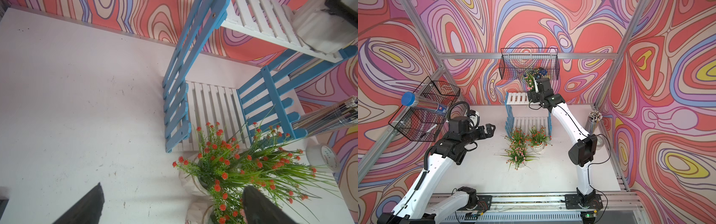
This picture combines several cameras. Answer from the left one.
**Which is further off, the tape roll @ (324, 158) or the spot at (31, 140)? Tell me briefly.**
Farther: the tape roll @ (324, 158)

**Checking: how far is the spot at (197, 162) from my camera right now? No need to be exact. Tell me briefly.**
About 31 cm.

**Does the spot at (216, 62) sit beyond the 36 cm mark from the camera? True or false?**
true

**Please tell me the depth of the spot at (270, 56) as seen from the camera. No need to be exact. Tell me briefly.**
Depth: 69 cm.

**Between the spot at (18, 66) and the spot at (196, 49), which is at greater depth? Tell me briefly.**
the spot at (18, 66)

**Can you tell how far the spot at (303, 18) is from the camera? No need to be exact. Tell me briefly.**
Somewhere near 25 cm.

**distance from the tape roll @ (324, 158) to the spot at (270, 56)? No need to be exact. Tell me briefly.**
I'd say 45 cm.

